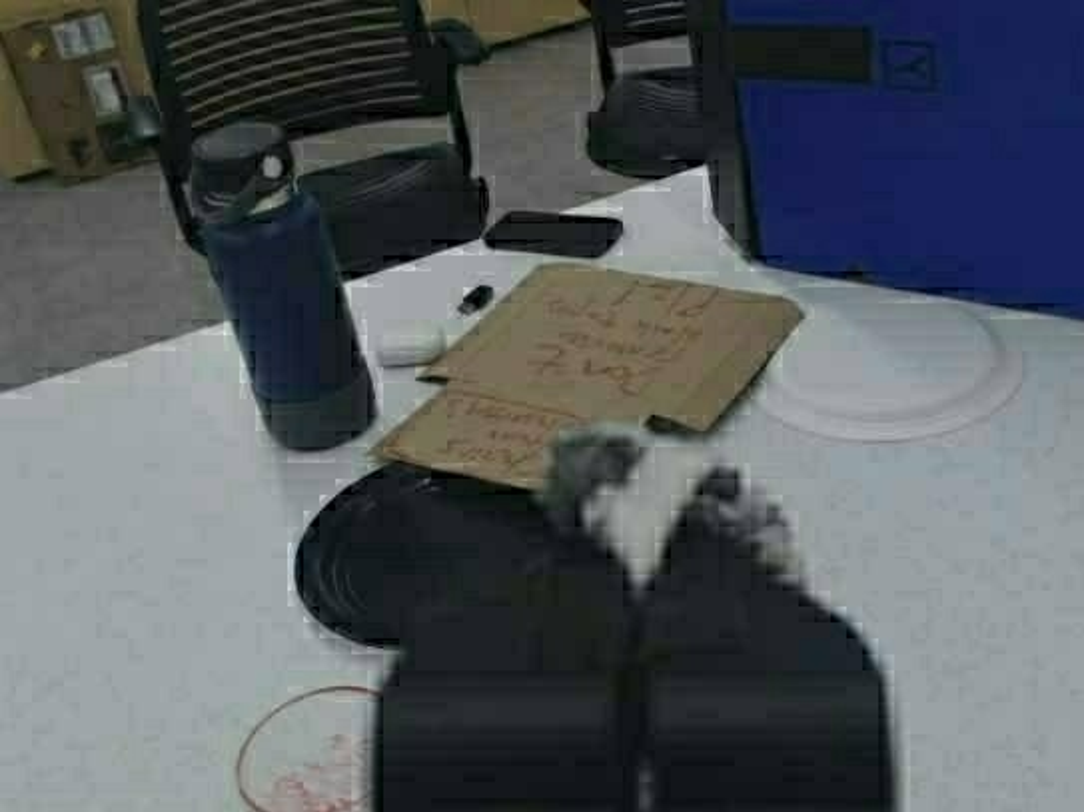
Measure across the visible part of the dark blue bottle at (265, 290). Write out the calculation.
True size ≈ 8.3 cm
Edge pixels: (226, 304), (338, 267)
Apparent size = √((338 − 226)² + (304 − 267)²) = 118 px
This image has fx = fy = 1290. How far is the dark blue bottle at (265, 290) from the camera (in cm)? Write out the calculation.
Distance from the camera = focal length × true size / apparent size = 1290 × 8.3 / 118 = 90.7 cm
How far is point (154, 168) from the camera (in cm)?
380.6
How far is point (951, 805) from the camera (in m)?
0.666
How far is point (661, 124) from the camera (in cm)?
220.9
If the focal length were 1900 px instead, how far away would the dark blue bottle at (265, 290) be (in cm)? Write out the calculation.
Distance from the camera = focal length × true size / apparent size = 1900 × 8.3 / 118 = 133.6 cm
